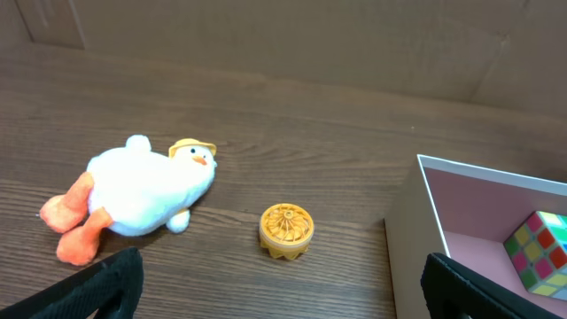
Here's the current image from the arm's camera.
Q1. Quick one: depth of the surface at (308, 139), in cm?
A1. 43 cm

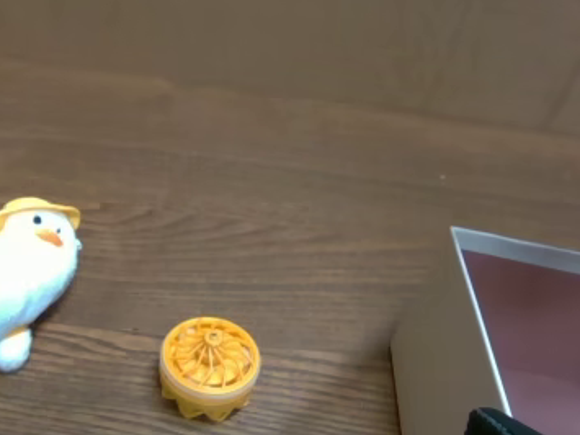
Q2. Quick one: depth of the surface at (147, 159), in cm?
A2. 45 cm

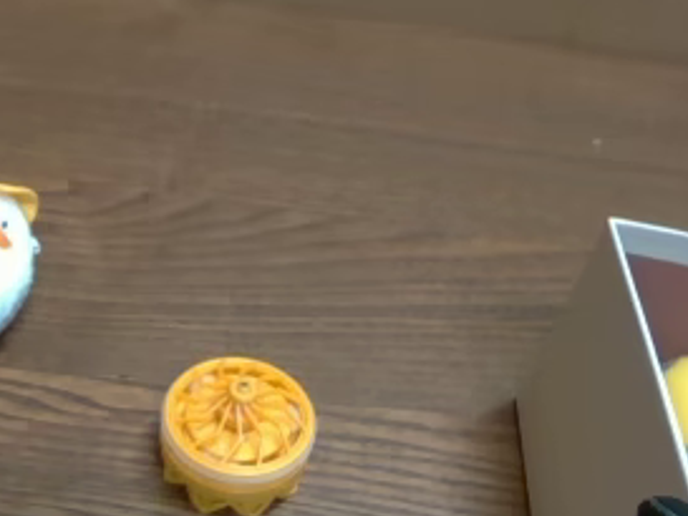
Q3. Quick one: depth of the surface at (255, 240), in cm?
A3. 38 cm

